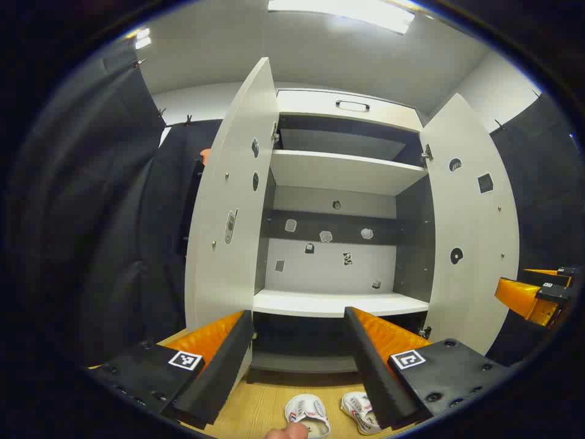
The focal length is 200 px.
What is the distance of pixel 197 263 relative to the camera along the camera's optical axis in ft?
0.610

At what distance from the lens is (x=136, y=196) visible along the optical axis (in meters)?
0.816

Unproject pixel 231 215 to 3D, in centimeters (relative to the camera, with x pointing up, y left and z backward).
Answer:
(0.7, 9.2, -28.6)

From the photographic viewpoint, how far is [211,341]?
0.297 feet

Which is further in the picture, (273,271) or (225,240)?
(273,271)

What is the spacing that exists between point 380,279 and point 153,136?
60.64 inches

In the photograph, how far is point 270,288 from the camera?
695mm

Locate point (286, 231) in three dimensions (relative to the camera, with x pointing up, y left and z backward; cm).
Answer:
(-5.3, 2.4, -72.9)

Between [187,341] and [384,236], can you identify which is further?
[384,236]

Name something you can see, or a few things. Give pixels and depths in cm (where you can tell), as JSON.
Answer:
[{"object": "handle", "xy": [352, 105], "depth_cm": 56.5}, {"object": "wooden floor", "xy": [262, 402]}, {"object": "white shoe cabinet", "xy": [335, 177], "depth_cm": 67.2}]

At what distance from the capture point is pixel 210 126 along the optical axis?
1113 mm

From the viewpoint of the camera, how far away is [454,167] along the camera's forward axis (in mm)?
368

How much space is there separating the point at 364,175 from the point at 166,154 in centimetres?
115.2

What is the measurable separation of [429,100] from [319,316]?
97.49 inches

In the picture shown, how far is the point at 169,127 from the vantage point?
1055mm

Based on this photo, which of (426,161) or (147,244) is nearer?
(426,161)

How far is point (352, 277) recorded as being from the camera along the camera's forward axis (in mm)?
698

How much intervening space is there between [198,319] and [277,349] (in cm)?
46.4
